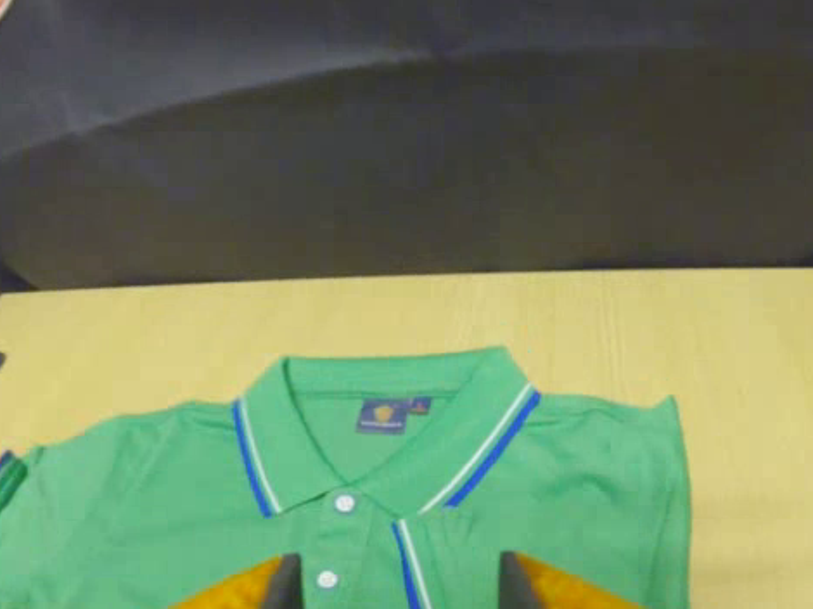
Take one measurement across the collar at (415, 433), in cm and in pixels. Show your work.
Actual size ~ 15.5 cm
Opposite edges: (239, 441), (517, 429)
Size in the image = sqrt((517 - 239)**2 + (441 - 429)**2) = 278 px
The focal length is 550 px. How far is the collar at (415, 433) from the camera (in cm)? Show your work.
Depth = focal length * actual size / size in the image = 550 * 15.5 / 278 = 30.7 cm
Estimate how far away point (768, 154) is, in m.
0.290
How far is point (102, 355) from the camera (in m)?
0.416
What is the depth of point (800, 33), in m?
0.222
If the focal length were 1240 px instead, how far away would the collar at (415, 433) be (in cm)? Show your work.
Depth = focal length * actual size / size in the image = 1240 * 15.5 / 278 = 69.1 cm
